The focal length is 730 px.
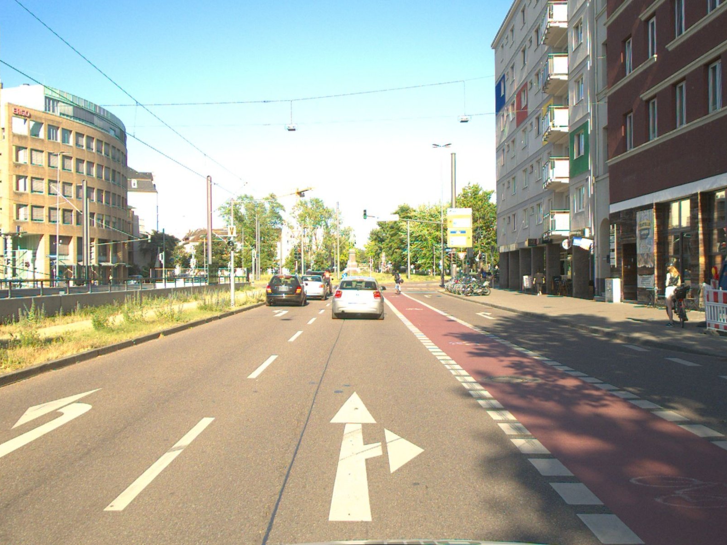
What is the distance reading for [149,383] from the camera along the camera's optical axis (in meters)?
9.96

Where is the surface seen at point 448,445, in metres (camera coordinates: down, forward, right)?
(1.49, 6.59, 0.76)

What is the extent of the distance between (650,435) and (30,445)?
5.67 m

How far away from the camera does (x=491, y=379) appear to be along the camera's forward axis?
10899 millimetres

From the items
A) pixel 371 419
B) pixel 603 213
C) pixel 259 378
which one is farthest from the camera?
pixel 603 213

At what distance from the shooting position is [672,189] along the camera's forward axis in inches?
1069

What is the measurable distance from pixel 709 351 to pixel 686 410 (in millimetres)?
7462

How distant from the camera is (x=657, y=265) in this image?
93.6 ft

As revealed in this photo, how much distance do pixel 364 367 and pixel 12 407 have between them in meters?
5.43

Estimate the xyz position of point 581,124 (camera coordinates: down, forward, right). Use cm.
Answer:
(-749, 3853, 1158)

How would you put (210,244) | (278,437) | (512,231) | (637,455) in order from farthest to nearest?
(512,231) → (210,244) → (278,437) → (637,455)

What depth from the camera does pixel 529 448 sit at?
6.48m

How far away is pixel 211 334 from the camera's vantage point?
1826cm

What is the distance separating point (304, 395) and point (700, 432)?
14.8 feet

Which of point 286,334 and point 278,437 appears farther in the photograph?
point 286,334

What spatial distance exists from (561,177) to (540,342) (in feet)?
83.4

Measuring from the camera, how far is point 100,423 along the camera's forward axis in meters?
7.39

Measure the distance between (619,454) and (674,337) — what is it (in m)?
12.1

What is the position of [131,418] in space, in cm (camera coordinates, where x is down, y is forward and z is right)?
(143, 765, -239)

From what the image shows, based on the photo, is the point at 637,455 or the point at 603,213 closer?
the point at 637,455

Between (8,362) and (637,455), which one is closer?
(637,455)

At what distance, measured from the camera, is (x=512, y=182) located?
5840cm

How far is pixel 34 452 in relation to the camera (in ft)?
20.2
